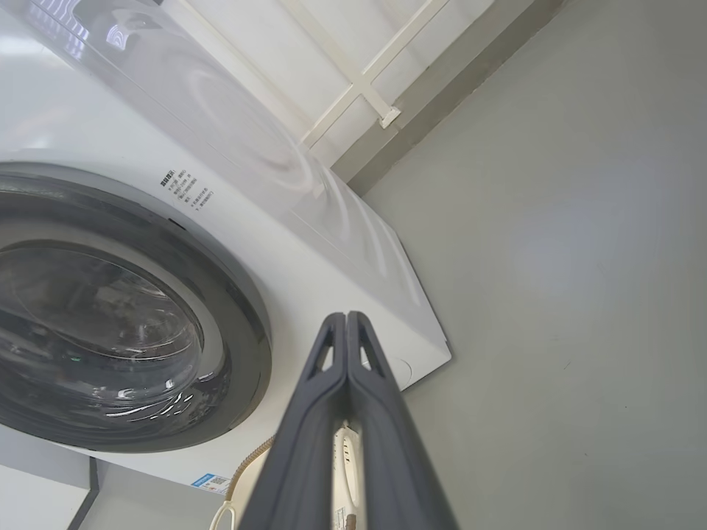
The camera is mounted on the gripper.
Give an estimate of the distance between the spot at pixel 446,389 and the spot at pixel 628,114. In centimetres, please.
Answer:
~50.8 centimetres
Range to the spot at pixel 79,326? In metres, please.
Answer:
Approximately 0.462 metres.
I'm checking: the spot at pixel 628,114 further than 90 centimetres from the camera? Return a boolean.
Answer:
false
